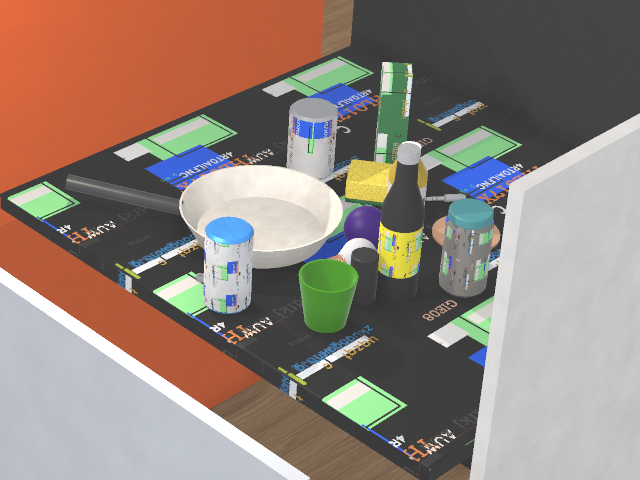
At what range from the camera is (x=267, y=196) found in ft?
8.725

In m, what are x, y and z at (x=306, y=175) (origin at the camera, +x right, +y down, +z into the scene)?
(-0.020, -0.097, 2.642)

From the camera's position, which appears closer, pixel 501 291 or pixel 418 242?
pixel 501 291

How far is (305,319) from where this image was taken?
2.389 m

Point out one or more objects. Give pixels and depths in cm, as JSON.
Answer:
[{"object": "bottle", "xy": [401, 230], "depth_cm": 238.8}]

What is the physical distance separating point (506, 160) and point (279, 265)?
0.496 meters

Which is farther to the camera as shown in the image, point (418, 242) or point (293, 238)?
point (293, 238)

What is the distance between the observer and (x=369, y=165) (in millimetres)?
2692

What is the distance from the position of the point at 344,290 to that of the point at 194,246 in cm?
30.4

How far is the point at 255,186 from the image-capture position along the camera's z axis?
104.65 inches

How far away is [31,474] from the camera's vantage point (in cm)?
234.8

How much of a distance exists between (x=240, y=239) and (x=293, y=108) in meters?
0.399

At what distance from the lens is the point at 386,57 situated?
3086 mm

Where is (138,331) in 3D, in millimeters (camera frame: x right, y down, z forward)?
(-330, 166, 3174)

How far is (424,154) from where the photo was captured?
2.806 metres

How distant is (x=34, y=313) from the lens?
7.178 feet

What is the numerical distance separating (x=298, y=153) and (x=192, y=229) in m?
0.273

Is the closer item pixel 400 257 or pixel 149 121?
pixel 400 257
